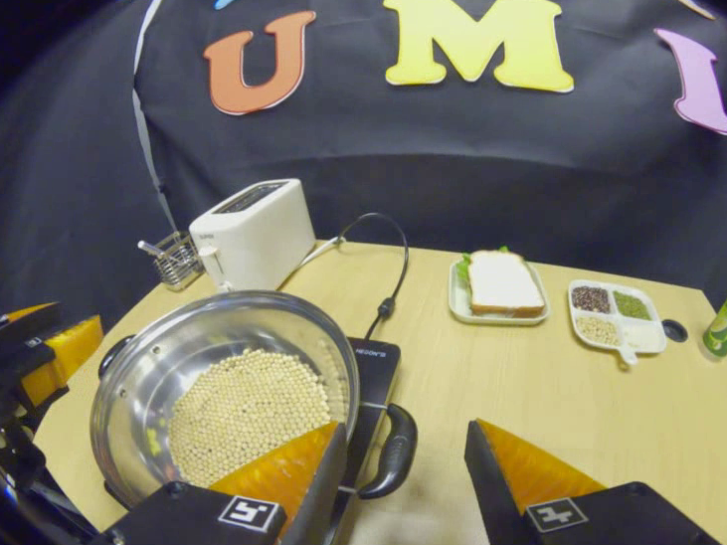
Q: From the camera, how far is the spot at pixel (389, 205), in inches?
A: 28 in, roughly.
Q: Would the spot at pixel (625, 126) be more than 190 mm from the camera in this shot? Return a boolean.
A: True
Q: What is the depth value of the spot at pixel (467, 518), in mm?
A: Around 198 mm.
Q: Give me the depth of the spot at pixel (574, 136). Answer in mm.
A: About 473 mm.
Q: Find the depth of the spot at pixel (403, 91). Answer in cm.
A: 55 cm from the camera.
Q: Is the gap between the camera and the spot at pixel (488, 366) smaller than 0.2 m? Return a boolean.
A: False
